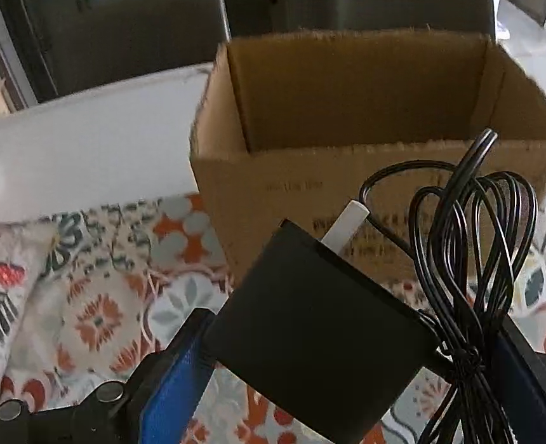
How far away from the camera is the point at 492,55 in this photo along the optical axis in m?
0.269

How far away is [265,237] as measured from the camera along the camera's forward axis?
26.0 centimetres

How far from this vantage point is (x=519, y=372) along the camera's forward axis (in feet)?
0.245

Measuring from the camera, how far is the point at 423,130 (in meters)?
0.350

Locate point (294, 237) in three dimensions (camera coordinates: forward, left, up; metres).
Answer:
(0.098, -0.005, -0.004)

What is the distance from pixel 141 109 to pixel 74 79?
24.8 centimetres

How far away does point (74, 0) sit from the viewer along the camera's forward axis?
49.98 inches

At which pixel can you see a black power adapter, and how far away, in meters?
[318, 345], 0.093 meters

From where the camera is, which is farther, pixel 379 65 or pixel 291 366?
pixel 379 65

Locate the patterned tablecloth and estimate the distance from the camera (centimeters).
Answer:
[98, 319], 32.6 centimeters

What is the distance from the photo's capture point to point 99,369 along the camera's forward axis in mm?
294

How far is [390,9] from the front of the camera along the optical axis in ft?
2.186

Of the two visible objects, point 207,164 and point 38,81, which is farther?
point 38,81

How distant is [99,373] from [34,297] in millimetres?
128

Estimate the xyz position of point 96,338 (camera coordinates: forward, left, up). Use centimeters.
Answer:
(31.4, 16.2, -10.2)

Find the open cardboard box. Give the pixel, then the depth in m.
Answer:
(378, 115), 0.341 m

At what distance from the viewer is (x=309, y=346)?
93mm

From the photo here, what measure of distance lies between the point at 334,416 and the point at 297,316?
2.8cm

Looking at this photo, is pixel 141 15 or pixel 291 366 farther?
pixel 141 15

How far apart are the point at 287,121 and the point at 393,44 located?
0.119 meters
